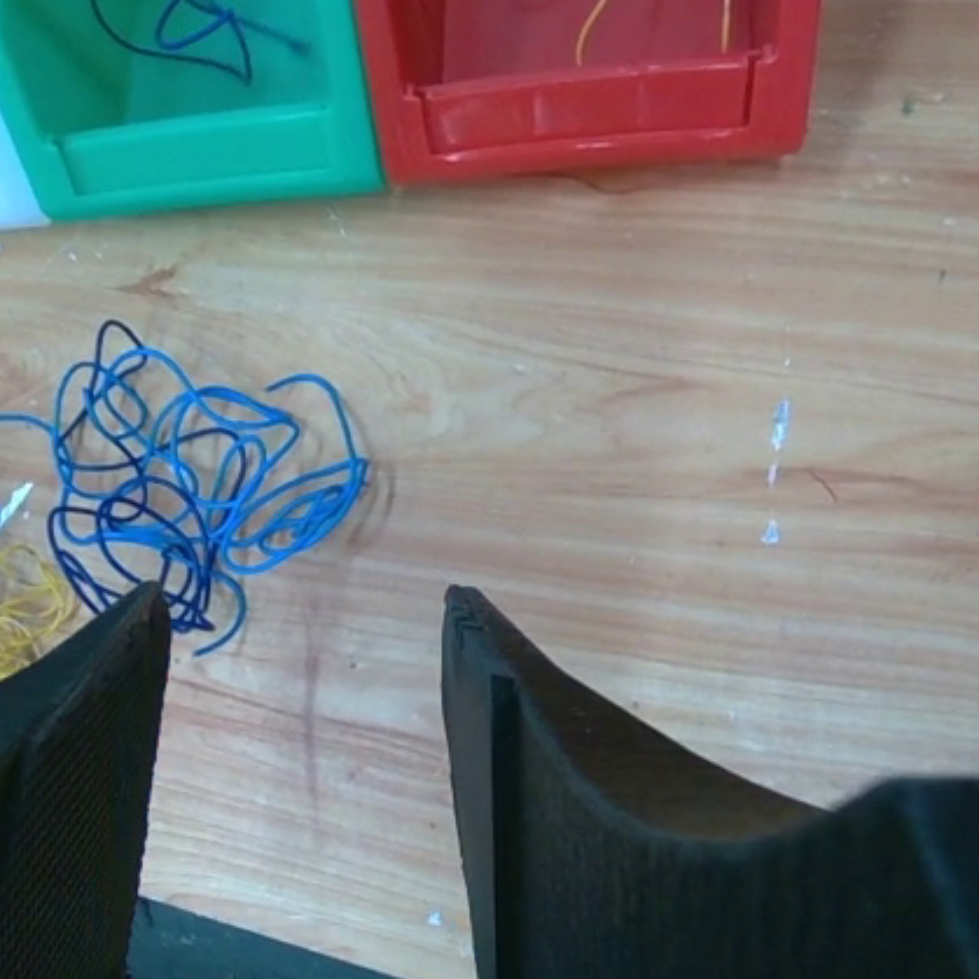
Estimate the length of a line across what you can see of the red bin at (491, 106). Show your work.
True size ≈ 12.0 cm
Opposite edges: (363, 54), (814, 54)
Size in the image = 814 - 363 = 451 px
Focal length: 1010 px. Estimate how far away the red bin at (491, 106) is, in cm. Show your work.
Depth = focal length · true size / size in the image = 1010 · 12.0 / 451 = 26.9 cm
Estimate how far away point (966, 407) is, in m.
0.277
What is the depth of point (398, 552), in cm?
31.7
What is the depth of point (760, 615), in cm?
28.2
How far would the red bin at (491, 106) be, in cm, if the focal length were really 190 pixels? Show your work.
Depth = focal length · true size / size in the image = 190 · 12.0 / 451 = 5.1 cm
